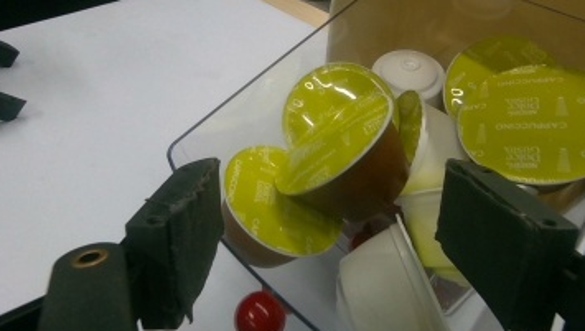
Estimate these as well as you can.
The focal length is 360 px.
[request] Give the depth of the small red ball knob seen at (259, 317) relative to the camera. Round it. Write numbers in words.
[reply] twelve centimetres
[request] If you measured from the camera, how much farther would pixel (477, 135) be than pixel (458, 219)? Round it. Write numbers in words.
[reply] five centimetres
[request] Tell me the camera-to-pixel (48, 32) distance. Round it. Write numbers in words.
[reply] forty-three centimetres
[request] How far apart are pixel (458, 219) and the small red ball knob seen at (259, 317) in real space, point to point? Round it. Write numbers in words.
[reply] seven centimetres
